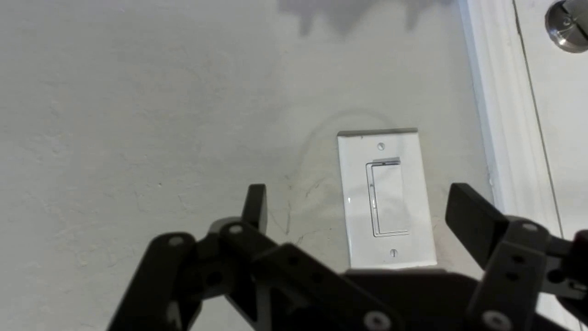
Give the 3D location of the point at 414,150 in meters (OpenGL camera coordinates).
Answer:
(0.110, 0.015, -0.314)

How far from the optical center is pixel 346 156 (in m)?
0.309

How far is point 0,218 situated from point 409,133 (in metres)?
0.365

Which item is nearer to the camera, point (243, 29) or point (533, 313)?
point (533, 313)

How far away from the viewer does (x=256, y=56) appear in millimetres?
320

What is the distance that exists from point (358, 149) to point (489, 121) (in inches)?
5.07

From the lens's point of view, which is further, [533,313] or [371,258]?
[371,258]

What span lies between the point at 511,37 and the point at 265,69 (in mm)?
252

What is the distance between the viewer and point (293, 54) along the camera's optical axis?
0.322 m

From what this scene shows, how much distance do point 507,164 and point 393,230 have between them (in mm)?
125

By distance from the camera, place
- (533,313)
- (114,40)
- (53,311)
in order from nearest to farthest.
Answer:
(533,313), (53,311), (114,40)

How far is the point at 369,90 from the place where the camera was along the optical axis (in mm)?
323

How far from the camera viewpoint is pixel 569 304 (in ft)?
0.374

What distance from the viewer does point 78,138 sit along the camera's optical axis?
0.978ft

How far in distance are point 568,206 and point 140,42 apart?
1.431 ft

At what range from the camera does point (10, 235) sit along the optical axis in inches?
11.16

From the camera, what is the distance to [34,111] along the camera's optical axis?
298mm

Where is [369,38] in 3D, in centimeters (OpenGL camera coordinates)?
(7.3, 12.6, -33.1)

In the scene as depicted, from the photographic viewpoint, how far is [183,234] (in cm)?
11.2

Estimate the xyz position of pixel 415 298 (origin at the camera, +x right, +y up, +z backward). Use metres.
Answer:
(0.031, -0.034, -0.087)

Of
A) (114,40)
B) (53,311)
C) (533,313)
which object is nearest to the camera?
(533,313)

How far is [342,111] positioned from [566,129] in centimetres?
23.0
